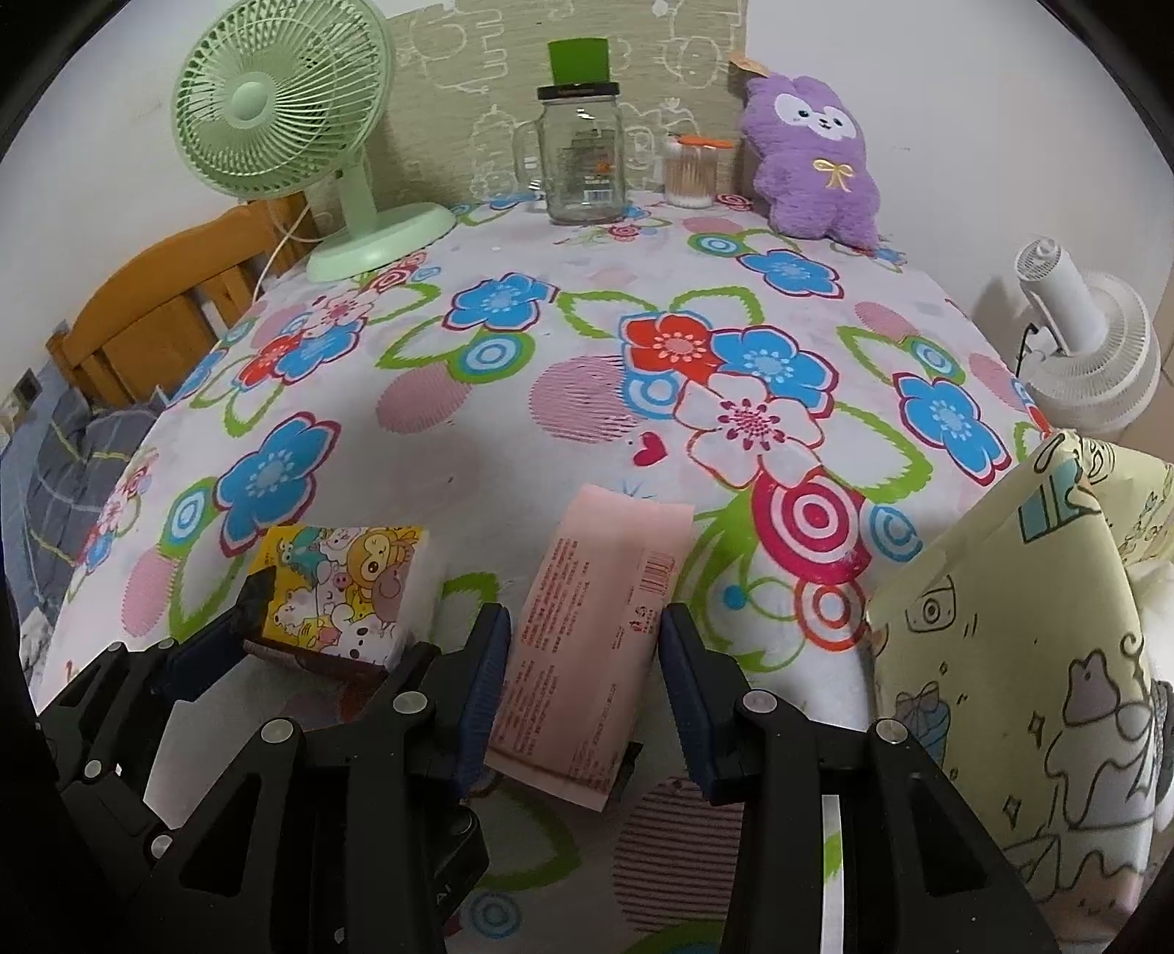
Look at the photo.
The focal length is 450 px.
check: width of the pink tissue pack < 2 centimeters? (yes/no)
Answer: no
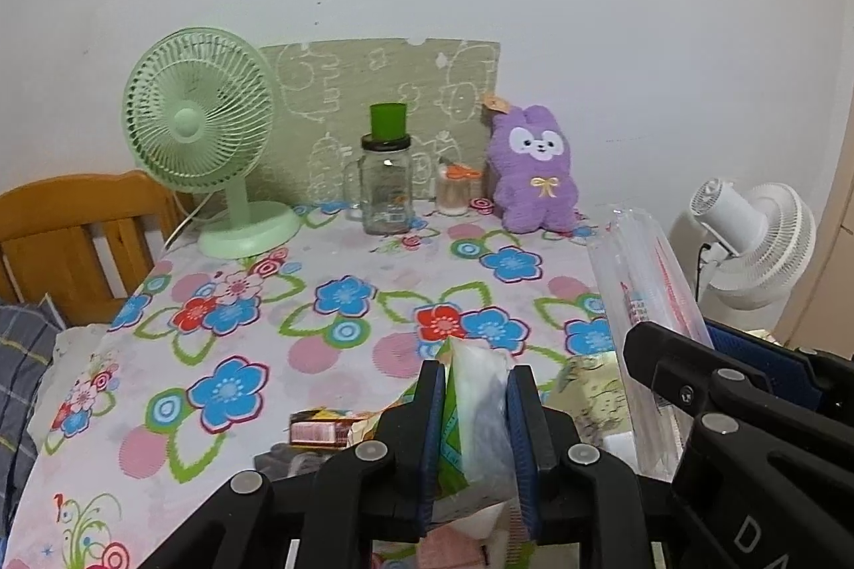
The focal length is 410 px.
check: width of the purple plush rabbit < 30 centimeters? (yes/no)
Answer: yes
